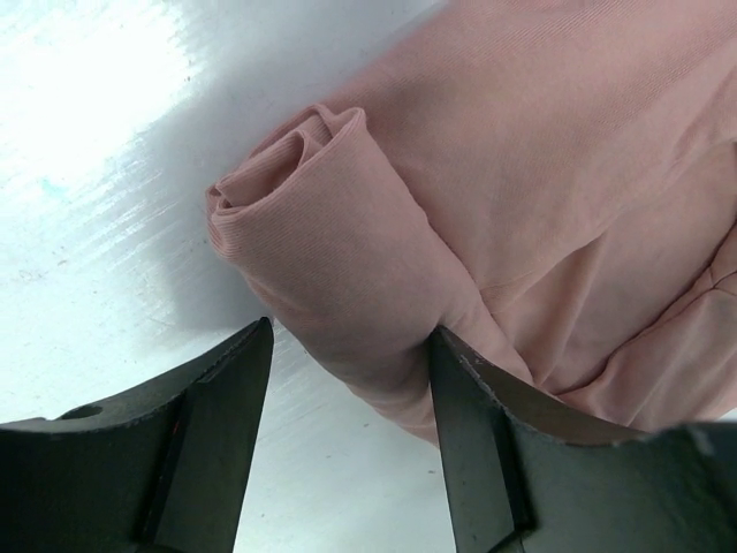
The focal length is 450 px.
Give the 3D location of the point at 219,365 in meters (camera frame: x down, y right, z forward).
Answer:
(0.020, -0.034, 0.103)

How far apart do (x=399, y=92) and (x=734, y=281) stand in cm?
16.9

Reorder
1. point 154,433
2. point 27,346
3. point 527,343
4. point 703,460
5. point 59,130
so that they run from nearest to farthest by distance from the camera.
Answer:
point 703,460
point 154,433
point 59,130
point 27,346
point 527,343

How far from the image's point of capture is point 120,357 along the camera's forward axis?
0.15m

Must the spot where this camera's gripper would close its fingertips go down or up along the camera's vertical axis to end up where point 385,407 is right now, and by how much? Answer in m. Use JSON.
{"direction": "down", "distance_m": 0.026}

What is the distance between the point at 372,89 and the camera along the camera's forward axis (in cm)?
12.7

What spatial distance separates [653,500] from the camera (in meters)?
0.04

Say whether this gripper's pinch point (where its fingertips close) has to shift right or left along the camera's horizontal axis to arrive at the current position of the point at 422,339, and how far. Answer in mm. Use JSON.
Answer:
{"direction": "right", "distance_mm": 23}

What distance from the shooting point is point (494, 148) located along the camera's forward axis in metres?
0.14

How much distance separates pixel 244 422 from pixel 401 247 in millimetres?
64

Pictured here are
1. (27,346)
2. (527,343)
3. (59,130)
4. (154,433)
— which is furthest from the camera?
(527,343)

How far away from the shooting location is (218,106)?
12.2 centimetres

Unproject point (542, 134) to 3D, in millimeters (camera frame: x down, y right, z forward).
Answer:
(-45, 54, 138)

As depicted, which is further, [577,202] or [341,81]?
[577,202]

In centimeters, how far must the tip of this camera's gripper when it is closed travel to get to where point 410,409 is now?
3.6

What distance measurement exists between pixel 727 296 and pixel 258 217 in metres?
0.20

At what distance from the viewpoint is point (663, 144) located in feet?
0.49

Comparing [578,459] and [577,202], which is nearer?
[578,459]

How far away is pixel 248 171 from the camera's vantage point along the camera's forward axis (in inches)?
4.60

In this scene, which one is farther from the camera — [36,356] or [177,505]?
[36,356]

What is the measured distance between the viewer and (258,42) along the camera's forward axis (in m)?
0.12

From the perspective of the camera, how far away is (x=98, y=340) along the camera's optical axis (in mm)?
145

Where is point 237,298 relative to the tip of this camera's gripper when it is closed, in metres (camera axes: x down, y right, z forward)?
(-0.011, -0.037, 0.001)

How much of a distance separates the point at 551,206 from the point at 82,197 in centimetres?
14.3

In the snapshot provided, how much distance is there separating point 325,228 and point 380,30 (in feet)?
0.19

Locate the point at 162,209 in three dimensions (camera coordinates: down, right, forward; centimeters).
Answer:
(-2.1, -5.9, 13.1)

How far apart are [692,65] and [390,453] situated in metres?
0.18
